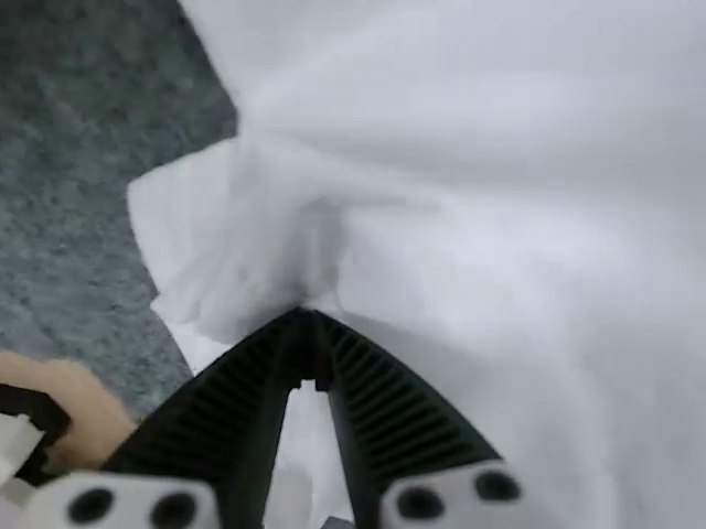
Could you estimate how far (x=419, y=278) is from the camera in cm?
12.3

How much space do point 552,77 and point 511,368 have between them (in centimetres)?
7.2

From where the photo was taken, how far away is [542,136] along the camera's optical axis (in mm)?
98

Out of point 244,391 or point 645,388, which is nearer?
point 244,391

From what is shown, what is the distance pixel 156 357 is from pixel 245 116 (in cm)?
7.8

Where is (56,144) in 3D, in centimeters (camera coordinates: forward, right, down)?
(11.3, -6.5, -2.5)

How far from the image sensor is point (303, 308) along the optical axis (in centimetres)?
13.3

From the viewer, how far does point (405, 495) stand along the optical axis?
76mm

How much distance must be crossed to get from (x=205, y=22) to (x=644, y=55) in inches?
3.14

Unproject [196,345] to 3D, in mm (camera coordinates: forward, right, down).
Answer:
(141, -42, 25)

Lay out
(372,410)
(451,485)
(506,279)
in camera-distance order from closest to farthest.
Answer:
(451,485) → (372,410) → (506,279)

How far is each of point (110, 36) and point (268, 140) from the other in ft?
0.118

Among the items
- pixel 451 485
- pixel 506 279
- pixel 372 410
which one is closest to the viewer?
pixel 451 485

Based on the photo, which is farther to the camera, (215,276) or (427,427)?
(215,276)

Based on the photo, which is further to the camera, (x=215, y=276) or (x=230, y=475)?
(x=215, y=276)

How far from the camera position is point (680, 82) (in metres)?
0.090

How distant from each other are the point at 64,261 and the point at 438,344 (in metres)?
0.099

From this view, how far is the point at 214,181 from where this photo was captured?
0.113 meters

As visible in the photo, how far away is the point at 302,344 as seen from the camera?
12.4cm

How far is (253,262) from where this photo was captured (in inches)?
4.97

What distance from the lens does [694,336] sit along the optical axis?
0.370ft

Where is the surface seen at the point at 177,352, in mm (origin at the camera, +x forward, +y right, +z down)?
(143, -48, 27)

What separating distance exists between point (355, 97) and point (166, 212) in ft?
0.175
